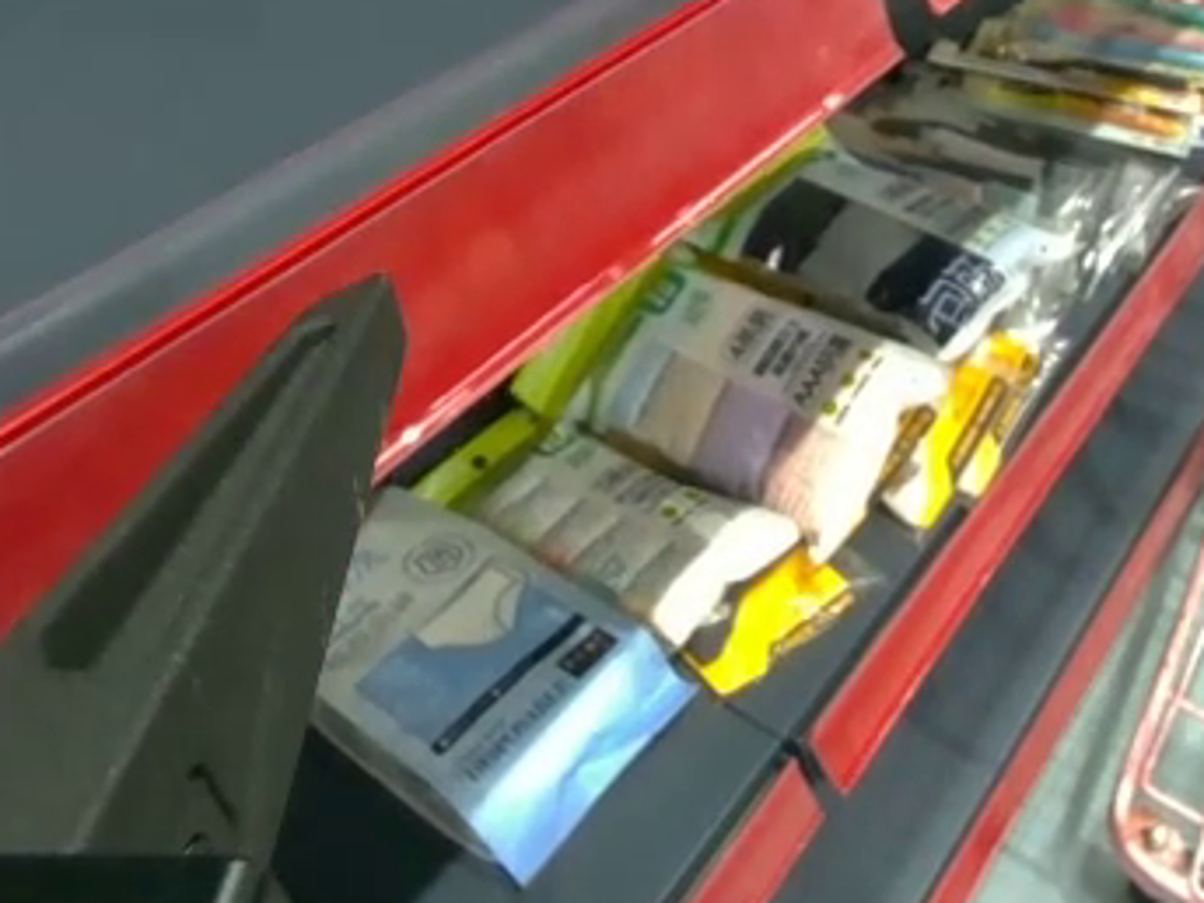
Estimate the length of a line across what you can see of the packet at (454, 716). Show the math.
Actual size ≈ 12.5 cm
Edges: (402, 796), (550, 574)
Size in pixels = √((550 - 402)² + (796 - 574)²) = 267 px
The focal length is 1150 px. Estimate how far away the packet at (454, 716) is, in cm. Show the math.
Distance from the camera = focal length · actual size / size in pixels = 1150 · 12.5 / 267 = 53.8 cm
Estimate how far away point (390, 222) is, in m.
0.191
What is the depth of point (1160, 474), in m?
1.218
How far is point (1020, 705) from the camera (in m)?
1.024
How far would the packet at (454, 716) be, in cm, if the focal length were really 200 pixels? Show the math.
Distance from the camera = focal length · actual size / size in pixels = 200 · 12.5 / 267 = 9.4 cm
